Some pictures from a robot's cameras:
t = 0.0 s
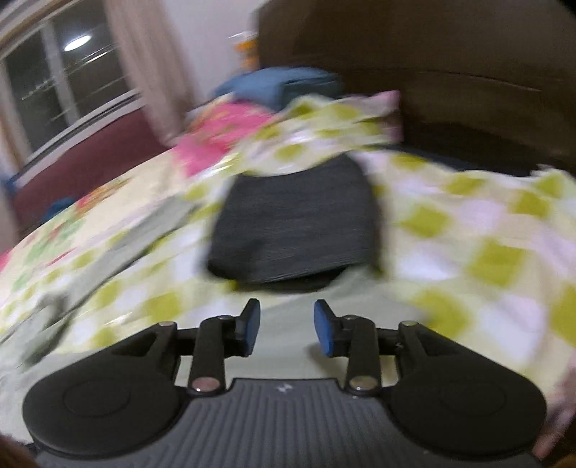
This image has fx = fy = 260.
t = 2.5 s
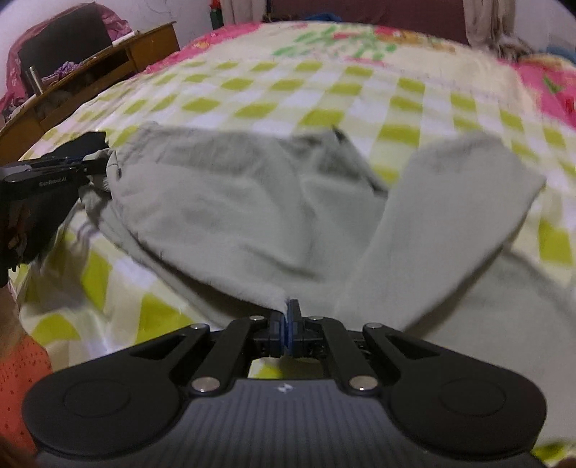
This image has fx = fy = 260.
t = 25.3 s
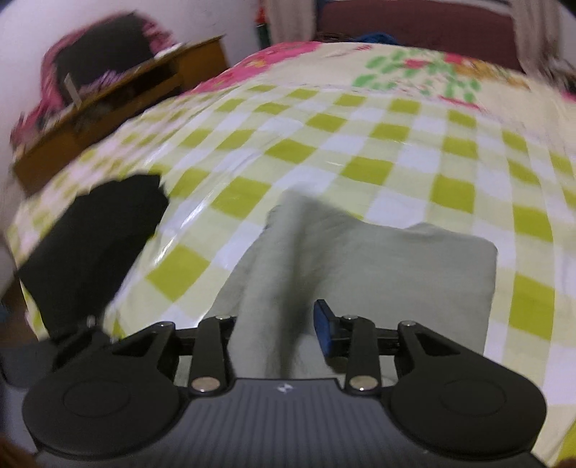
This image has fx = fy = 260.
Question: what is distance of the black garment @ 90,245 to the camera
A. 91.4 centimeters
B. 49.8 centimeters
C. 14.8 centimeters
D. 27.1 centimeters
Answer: D

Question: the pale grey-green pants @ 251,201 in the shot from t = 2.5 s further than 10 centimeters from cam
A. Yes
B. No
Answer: A

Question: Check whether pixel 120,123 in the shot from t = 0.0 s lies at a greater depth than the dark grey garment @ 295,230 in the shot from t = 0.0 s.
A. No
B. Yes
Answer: B

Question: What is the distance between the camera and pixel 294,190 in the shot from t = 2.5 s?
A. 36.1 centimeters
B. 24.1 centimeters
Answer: B

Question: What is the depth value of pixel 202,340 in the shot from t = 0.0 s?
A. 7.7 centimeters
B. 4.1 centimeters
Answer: A

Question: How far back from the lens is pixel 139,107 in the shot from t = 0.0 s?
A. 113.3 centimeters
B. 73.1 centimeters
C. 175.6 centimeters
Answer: C

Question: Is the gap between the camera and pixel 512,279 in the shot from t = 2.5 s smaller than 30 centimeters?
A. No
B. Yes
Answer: B

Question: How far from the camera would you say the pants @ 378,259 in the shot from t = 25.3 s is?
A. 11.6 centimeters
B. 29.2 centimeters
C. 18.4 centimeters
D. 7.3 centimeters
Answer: C

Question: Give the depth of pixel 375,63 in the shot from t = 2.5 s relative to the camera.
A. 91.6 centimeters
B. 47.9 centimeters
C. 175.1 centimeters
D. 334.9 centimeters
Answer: B

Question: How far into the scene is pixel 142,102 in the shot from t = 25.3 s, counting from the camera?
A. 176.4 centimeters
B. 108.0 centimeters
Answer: B

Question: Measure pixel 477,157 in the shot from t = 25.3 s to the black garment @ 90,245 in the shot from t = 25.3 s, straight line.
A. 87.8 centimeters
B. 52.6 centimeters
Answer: B

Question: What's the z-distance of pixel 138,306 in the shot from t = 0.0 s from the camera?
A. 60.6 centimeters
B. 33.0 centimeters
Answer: B

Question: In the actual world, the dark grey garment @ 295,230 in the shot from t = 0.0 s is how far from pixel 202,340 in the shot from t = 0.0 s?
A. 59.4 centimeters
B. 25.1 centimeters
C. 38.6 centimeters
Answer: B

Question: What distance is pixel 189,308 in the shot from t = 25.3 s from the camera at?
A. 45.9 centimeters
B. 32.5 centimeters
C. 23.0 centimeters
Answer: C

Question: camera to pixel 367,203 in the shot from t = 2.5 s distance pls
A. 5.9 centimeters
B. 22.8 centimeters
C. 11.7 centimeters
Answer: B

